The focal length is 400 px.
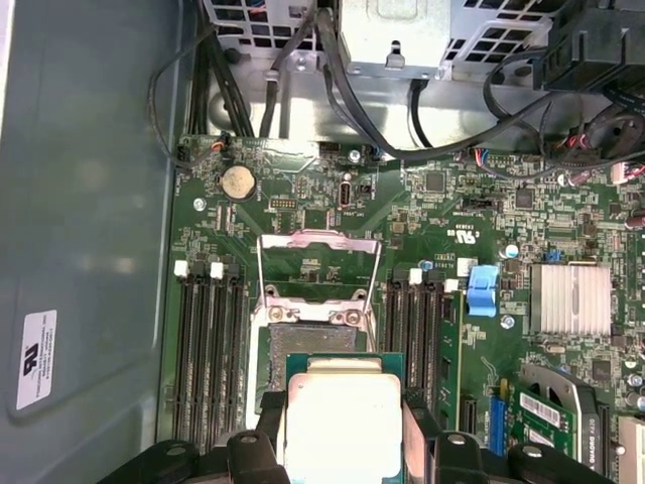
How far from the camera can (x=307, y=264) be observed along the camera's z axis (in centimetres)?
24.6

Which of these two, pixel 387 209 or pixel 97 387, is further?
pixel 387 209

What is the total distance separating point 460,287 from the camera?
0.25 m

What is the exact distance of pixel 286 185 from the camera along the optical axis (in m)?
0.25

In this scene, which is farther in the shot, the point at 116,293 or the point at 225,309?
the point at 225,309

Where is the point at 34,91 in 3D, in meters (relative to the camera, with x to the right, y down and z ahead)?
(-0.085, -0.046, 0.117)

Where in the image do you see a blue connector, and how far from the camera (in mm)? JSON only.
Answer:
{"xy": [482, 288], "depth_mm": 245}

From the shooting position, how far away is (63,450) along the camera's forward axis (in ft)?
0.49

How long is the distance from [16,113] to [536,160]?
267mm

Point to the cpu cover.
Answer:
(320,239)

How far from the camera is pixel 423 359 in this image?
240 millimetres

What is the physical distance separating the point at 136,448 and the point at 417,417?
0.17 m

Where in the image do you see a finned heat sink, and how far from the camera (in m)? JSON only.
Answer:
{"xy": [576, 298], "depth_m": 0.239}

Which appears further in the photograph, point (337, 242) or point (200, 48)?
point (200, 48)

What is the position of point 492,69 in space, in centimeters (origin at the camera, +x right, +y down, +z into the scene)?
(11.7, -12.1, 27.1)

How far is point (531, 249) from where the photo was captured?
0.825 ft

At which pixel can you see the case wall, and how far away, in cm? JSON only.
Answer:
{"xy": [90, 203], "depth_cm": 15.8}

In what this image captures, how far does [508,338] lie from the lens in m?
0.25

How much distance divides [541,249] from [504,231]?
27 millimetres

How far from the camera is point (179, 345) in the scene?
23.6 cm

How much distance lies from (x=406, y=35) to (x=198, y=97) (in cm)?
15.1
